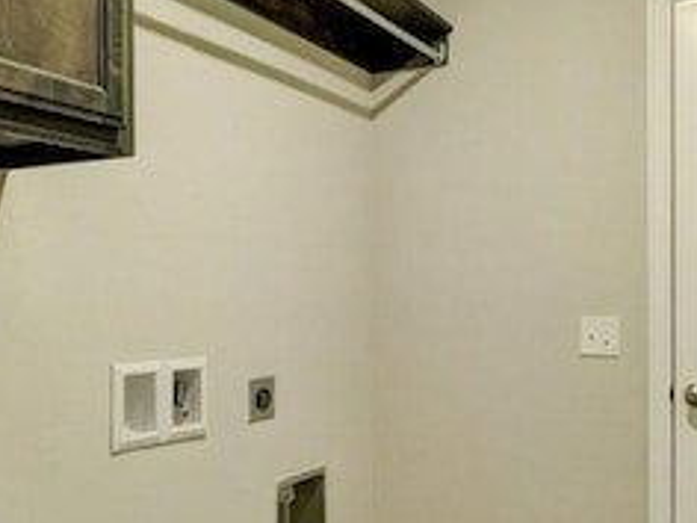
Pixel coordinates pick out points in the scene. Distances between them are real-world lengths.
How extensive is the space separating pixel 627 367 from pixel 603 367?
72 mm

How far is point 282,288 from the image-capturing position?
256cm

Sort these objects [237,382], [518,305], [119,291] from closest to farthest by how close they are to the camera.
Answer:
[119,291], [237,382], [518,305]

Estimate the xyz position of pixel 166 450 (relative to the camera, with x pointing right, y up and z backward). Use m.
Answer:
(-0.43, -0.45, -2.11)

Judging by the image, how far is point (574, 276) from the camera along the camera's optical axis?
106 inches

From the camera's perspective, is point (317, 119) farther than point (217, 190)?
Yes

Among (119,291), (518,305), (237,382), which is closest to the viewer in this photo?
(119,291)

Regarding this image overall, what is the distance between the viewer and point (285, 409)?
2.55 meters

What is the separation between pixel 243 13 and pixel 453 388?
1.33m

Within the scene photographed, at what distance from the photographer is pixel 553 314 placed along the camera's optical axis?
2.73 m

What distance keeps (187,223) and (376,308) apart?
3.26 feet

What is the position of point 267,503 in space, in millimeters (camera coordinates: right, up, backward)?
(-223, -682, -2453)

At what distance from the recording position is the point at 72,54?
4.50ft

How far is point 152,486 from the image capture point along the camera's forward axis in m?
2.06

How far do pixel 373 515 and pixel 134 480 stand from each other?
3.96 feet

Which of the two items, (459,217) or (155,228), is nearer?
(155,228)

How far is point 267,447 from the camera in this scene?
247cm

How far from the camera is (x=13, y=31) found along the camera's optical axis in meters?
1.28

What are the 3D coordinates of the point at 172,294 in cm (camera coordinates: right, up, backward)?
(-42, -8, -215)

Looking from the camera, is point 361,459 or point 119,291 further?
point 361,459

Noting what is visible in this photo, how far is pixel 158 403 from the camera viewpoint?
2.08 meters

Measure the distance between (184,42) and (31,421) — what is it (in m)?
0.99

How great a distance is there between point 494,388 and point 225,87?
1.26 m
